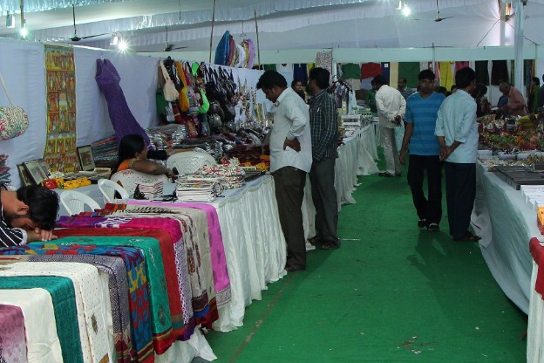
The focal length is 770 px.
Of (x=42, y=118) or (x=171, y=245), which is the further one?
(x=42, y=118)

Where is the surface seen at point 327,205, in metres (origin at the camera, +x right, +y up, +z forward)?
(0.48, -0.21, 6.68)

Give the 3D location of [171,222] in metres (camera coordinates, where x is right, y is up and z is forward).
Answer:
(-0.48, -0.20, 3.72)

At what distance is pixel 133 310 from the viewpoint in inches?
123

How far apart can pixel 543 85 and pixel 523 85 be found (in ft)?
3.35

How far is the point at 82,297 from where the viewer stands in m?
2.72

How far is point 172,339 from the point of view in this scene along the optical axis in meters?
3.43

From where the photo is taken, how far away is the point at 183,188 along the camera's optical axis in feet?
16.0

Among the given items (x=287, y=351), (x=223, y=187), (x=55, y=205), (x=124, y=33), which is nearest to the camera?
(x=55, y=205)

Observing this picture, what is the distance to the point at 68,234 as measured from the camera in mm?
3569

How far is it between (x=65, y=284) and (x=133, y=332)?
1.84 feet

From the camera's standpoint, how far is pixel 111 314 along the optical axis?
2.93m

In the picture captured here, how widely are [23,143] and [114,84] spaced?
128cm

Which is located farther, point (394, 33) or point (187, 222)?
point (394, 33)

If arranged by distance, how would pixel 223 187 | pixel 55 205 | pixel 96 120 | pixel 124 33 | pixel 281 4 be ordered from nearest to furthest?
pixel 55 205, pixel 223 187, pixel 96 120, pixel 281 4, pixel 124 33

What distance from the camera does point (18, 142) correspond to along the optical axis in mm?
5064

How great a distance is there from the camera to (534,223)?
3755 mm

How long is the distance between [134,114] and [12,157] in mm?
1936

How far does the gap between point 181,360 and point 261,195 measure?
2.03 m

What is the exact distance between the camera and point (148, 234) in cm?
348

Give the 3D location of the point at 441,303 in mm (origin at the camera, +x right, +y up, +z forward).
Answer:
(1090, -782, 4874)

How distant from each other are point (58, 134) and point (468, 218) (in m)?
3.58

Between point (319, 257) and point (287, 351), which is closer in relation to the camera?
point (287, 351)
